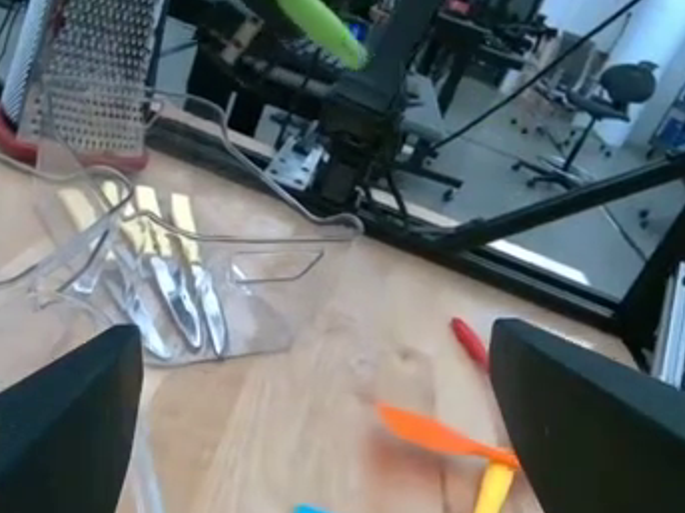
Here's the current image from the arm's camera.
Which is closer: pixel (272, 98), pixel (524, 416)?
pixel (524, 416)
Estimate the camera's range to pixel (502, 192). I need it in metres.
Depth: 3.795 metres.
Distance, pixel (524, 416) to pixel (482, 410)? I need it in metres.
Roughly 0.426 metres.
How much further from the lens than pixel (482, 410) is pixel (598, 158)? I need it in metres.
That's about 4.331 metres.
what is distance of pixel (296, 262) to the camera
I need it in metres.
Roughly 0.417 metres from the viewpoint.
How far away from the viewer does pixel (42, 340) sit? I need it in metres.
Somewhere near 0.377 metres.
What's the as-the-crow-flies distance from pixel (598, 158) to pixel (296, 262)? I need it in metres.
4.834 metres or so.
